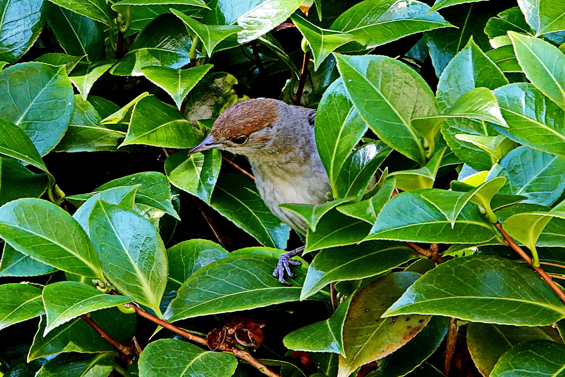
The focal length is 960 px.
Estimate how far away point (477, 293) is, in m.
0.285
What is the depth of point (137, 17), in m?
0.381
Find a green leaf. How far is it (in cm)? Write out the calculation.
Position in the image: (233, 287)
Edge pixels: (171, 302), (305, 273)
Size in pixels = √((305 - 171)² + (302 - 273)²) = 137 px
Actual size ≈ 4.6 cm
Depth = focal length · actual size / size in pixels = 960 · 4.6 / 137 = 32.2 cm
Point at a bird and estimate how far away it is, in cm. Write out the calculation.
Position in the image: (275, 159)
Edge pixels: (248, 99), (300, 262)
Size in pixels = √((300 - 248)² + (262 - 99)²) = 171 px
Actual size ≈ 7.3 cm
Depth = focal length · actual size / size in pixels = 960 · 7.3 / 171 = 41.0 cm
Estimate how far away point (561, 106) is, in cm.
28.4
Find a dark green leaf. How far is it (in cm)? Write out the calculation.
Position in the image: (248, 210)
Edge pixels: (217, 179), (286, 246)
Size in pixels = √((286 - 217)² + (246 - 179)²) = 96 px
Actual size ≈ 3.8 cm
Depth = focal length · actual size / size in pixels = 960 · 3.8 / 96 = 38.0 cm
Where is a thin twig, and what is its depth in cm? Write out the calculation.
Position in the image: (302, 78)
Edge pixels: (297, 104), (308, 51)
Size in pixels = √((308 - 297)² + (104 - 51)²) = 54 px
Actual size ≈ 2.2 cm
Depth = focal length · actual size / size in pixels = 960 · 2.2 / 54 = 39.1 cm
